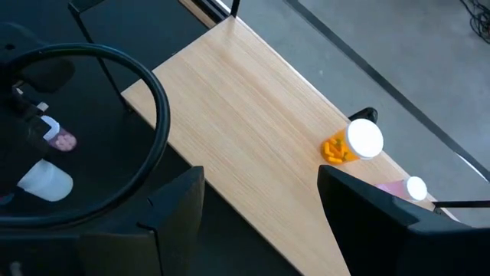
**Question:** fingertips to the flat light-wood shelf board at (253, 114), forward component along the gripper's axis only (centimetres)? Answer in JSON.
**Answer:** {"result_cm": 22.1}

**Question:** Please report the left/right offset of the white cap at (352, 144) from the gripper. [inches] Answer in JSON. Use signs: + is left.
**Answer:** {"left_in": -4.2}

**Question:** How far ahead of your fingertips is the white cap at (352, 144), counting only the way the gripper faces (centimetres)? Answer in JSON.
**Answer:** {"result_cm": 15.5}

